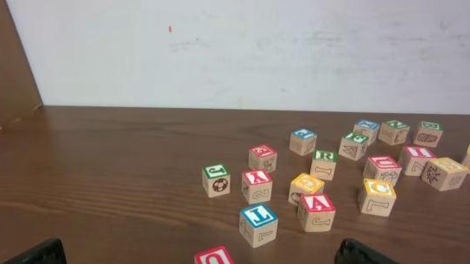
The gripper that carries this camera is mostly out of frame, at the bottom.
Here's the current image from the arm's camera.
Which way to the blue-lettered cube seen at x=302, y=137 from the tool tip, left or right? right
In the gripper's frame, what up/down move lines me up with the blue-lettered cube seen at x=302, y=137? down: 92 mm
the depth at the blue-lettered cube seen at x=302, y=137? 430 mm
